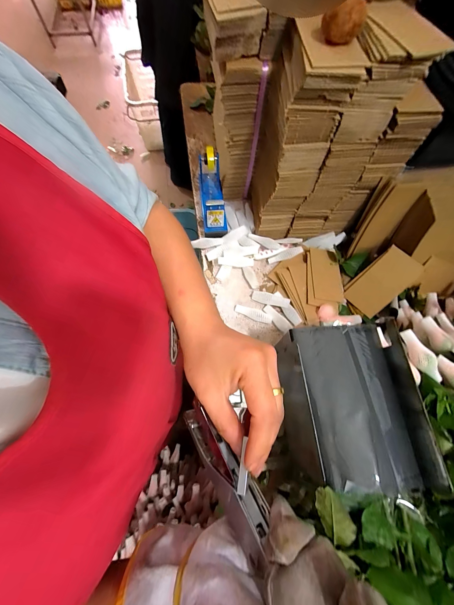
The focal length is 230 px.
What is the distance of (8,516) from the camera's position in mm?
109

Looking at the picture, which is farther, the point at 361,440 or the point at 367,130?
the point at 367,130

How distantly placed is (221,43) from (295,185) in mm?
261

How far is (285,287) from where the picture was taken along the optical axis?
560 mm

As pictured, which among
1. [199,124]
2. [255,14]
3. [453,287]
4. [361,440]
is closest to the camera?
[361,440]

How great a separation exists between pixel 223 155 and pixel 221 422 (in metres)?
0.60

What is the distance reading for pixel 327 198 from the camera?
1.661 feet

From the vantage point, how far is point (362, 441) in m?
0.30

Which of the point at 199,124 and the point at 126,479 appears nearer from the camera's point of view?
the point at 126,479

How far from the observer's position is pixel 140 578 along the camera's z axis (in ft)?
0.50

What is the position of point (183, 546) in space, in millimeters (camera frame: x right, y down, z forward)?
(-32, 183, 171)

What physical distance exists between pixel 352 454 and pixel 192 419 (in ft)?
0.75

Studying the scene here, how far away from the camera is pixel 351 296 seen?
559 mm

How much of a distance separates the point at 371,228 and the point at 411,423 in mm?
402

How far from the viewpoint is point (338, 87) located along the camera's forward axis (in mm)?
328

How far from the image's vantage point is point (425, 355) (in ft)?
1.18

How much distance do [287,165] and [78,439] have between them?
1.608 feet

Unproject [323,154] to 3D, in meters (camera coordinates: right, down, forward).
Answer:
(0.175, -0.270, 0.417)

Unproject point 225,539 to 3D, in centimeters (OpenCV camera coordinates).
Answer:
(-0.1, 16.6, 16.0)

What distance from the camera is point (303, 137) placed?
1.270 feet

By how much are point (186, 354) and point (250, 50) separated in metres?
0.55

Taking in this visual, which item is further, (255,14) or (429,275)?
(429,275)

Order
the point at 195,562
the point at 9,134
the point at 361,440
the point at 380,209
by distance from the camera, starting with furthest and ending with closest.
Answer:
the point at 380,209 > the point at 361,440 > the point at 195,562 > the point at 9,134
